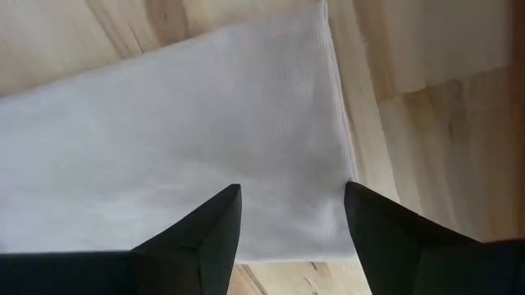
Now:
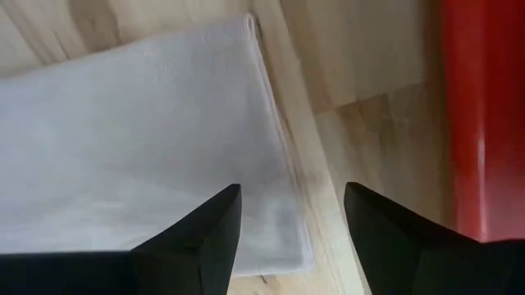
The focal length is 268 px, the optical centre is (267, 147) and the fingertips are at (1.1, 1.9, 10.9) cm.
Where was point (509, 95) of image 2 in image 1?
out of view
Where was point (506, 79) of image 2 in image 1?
out of view
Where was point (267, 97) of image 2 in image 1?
[336, 86]
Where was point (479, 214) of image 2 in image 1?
out of view
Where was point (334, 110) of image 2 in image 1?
[400, 97]
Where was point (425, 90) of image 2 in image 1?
[507, 75]
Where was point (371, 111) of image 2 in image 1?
[442, 99]
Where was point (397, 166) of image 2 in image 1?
[466, 157]
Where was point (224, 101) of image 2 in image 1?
[290, 90]
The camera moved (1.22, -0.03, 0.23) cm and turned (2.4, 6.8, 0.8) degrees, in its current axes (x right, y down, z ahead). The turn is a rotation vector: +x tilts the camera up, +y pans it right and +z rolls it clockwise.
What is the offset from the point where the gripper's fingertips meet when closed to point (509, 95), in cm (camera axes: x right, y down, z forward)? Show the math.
Match in image 1: out of view, so can't triangulate
Estimated depth ≈ 9.7 cm
Right of the camera ≈ 8.9 cm
Down from the camera ≈ -1.9 cm
From the fingertips = (right, down, depth) - fingertips = (8.9, -1.9, 9.7) - (1.1, 1.9, 10.9) = (7.8, -3.8, -1.2) cm
If I closed now, would that point be between the fingertips? no
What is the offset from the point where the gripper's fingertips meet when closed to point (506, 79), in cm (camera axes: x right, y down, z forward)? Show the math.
Match in image 1: out of view, so can't triangulate
Estimated depth ≈ 9.4 cm
Right of the camera = (x - centre x) × depth / focal length = (506 - 267) × 9.4 / 268 = 8.4 cm
Down from the camera = (y - centre y) × depth / focal length = (79 - 147) × 9.4 / 268 = -2.4 cm
From the fingertips = (right, down, depth) - fingertips = (8.4, -2.4, 9.4) - (1.1, 1.9, 10.9) = (7.3, -4.3, -1.5) cm
If I closed now, would that point be between the fingertips? no
